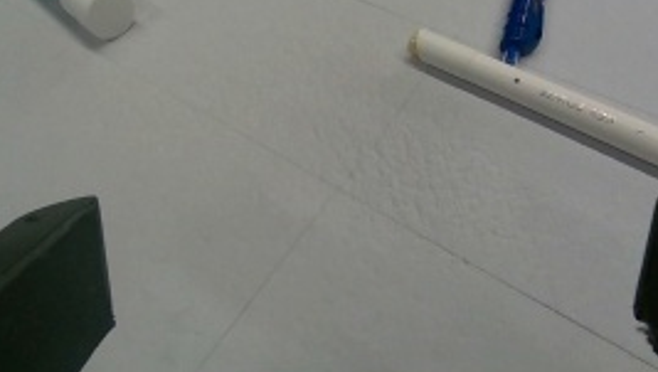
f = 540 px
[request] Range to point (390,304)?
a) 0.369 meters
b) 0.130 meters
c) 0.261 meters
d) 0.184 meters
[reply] d)
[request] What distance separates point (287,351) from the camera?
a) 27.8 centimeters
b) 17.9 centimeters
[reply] b)
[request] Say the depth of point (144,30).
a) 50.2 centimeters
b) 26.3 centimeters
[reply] b)
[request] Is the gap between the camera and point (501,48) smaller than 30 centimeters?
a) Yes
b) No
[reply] a)
